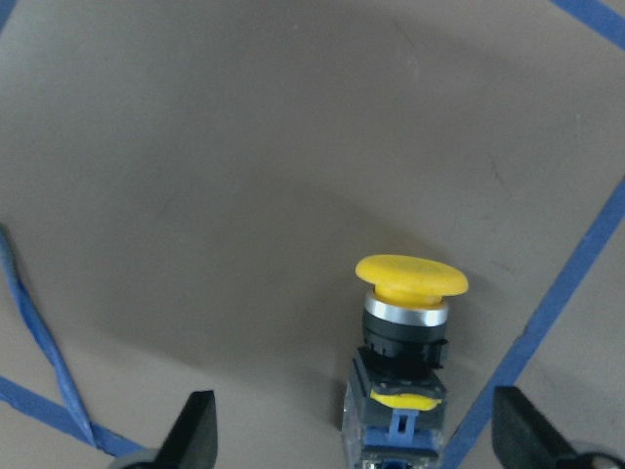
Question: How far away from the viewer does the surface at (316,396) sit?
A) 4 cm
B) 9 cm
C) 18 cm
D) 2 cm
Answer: C)

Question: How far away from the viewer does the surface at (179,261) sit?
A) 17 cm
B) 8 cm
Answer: A)

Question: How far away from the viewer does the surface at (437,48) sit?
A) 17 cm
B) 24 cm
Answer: A)

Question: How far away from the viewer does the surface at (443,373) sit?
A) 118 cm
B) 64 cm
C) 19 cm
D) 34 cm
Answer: C)

